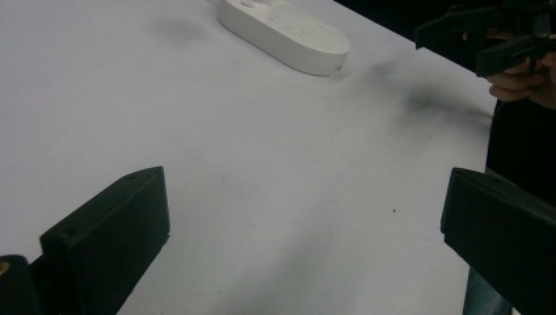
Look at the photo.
estimated depth of the spot at x=408, y=33: 59.0 centimeters.
the spot at x=47, y=79 camera distance: 20.8 centimeters.
the spot at x=383, y=68 depth value: 39.9 centimeters.
range to the spot at x=443, y=257: 19.8 centimeters.
distance the spot at x=336, y=74 to the spot at x=408, y=33: 35.3 centimeters.
more distant of the spot at x=477, y=251 / the spot at x=336, y=74: The spot at x=336, y=74.
measured depth of the spot at x=54, y=72: 21.4 centimeters.
